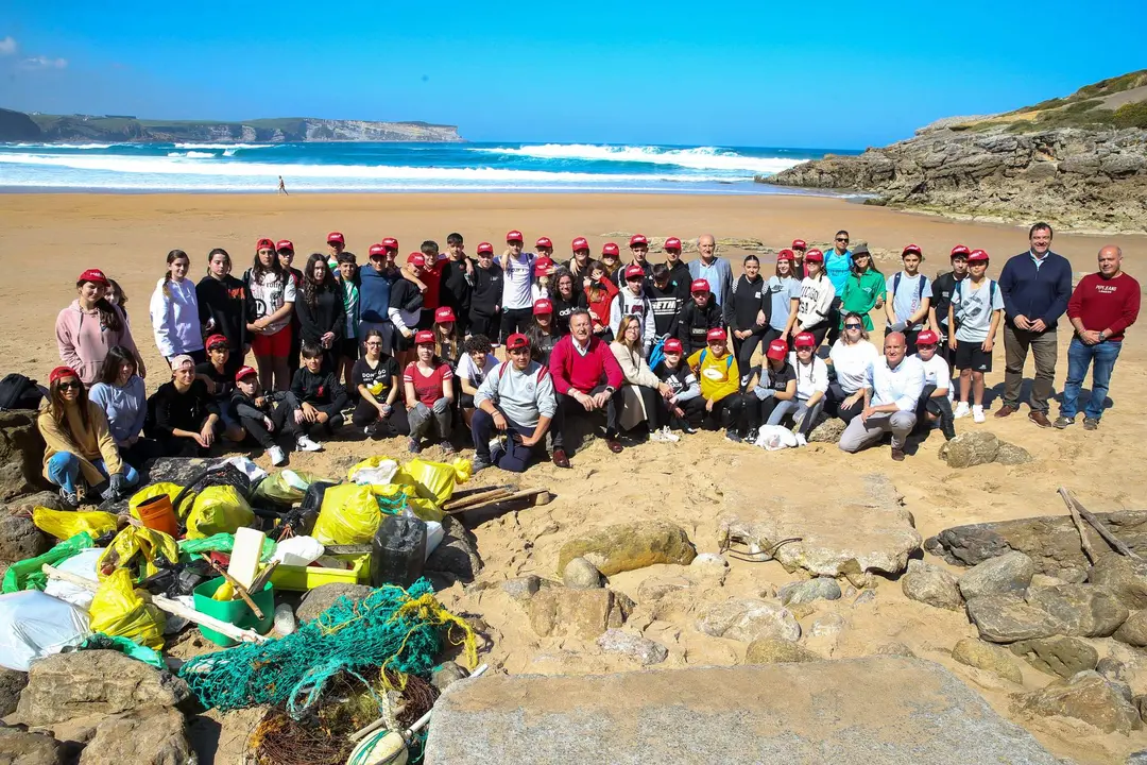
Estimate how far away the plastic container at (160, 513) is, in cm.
494.1
